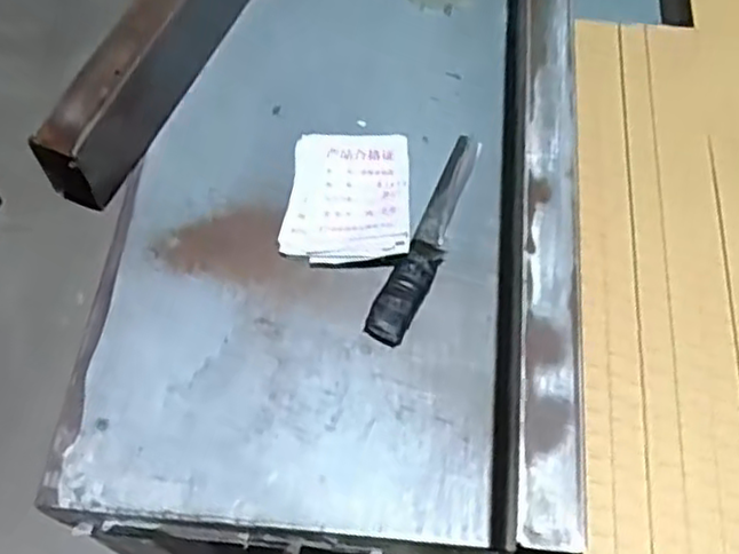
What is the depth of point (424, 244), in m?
0.602
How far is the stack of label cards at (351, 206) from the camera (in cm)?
63.1
